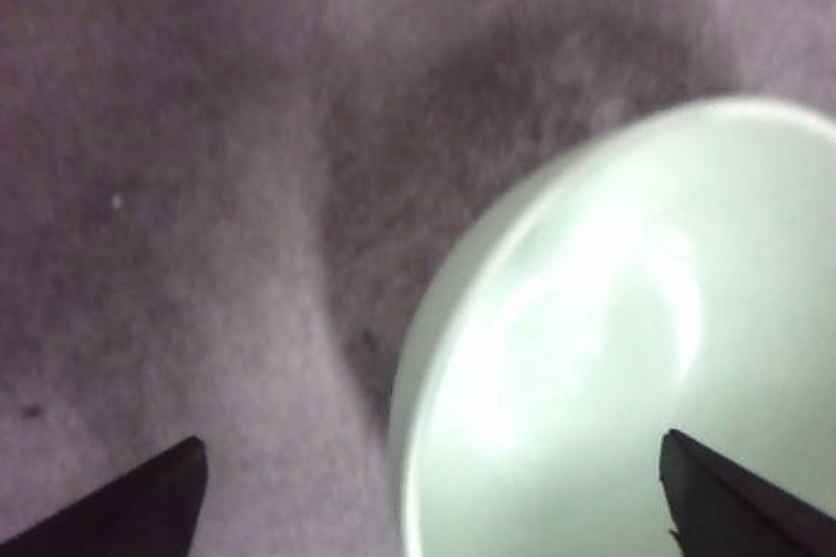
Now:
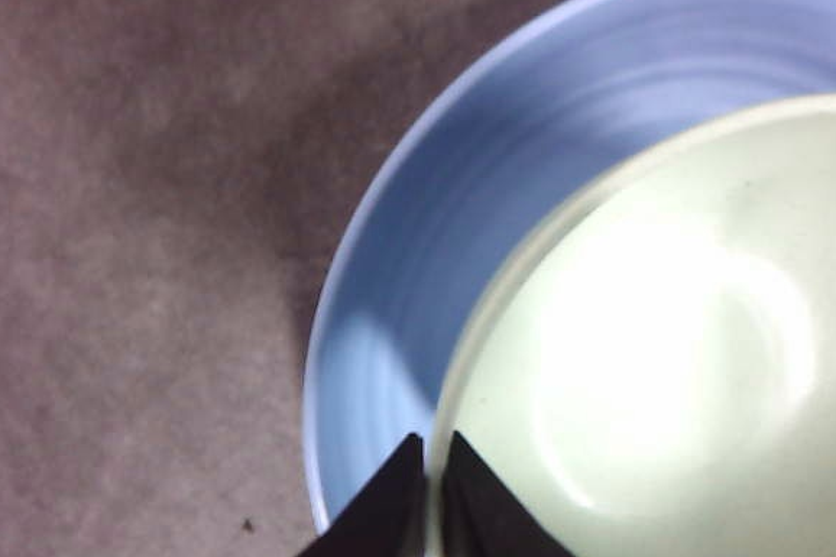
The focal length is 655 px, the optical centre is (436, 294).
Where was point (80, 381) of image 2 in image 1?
[767, 24]
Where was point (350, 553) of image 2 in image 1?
on the gripper
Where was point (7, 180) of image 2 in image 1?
out of view
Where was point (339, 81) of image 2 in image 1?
out of view
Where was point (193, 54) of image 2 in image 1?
out of view
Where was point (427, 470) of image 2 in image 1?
on the gripper
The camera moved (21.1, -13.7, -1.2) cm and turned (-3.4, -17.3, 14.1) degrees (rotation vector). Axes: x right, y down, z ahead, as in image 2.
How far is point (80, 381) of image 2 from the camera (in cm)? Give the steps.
In image 1: (767, 24)
Lens distortion: small
With the camera's turn undone = (767, 24) rotated by (3.4, 17.3, -14.1) degrees = (975, -211)
Disparity in x = 975 - 80 = 895 px
Pixels from centre = 975 - 436 = 539 px
Depth = (focal length * move right - pixels from centre * move ahead) / disparity = (655 * 21.1 - 539 * (-1.2)) / 895 = (13820.5 - (-646.8)) / 895 = 14467.3 / 895 = 16.2 cm
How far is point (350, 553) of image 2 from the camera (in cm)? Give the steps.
In image 1: it moves with the camera, so can't triangulate
Depth ~ 8.1 cm
